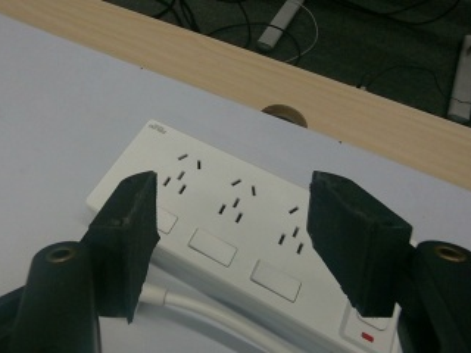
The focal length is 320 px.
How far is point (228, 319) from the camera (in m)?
0.186
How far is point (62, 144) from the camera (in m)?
0.271
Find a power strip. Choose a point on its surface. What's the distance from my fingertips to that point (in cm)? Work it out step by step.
Where the fingertips would meet: pixel (229, 194), depth ≈ 11.2 cm
Power strip: pixel (236, 247), depth ≈ 20.5 cm
Ahead = object depth - fingertip depth = 20.5 - 11.2 = 9.3 cm
Right of the fingertips ≈ 1.2 cm
Down from the fingertips ≈ 4.0 cm
Straight-line distance = √(ahead² + right² + down²) = √(9.3² + 1.2² + 4.0²) = 10.2 cm
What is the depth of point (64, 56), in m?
0.323
